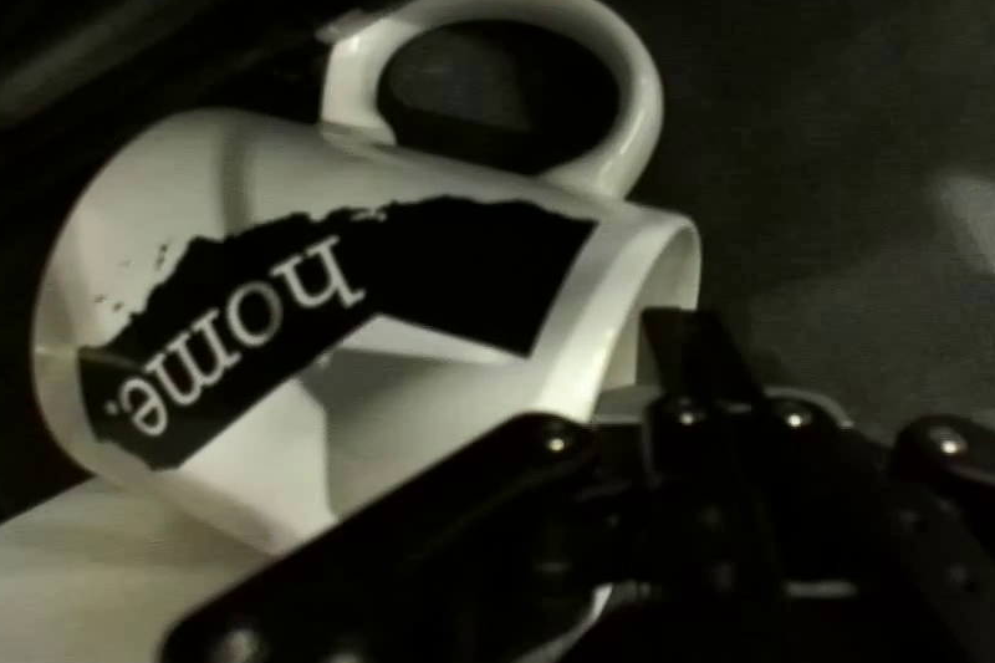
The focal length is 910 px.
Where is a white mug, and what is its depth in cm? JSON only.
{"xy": [326, 296], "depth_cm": 15.4}
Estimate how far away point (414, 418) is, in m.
0.147
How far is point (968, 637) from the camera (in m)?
0.077
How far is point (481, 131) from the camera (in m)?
0.222
